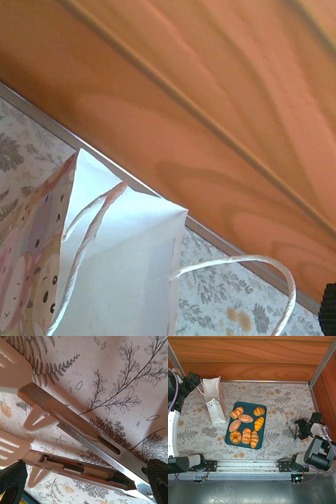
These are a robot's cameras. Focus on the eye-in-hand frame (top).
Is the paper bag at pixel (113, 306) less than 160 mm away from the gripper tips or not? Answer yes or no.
no
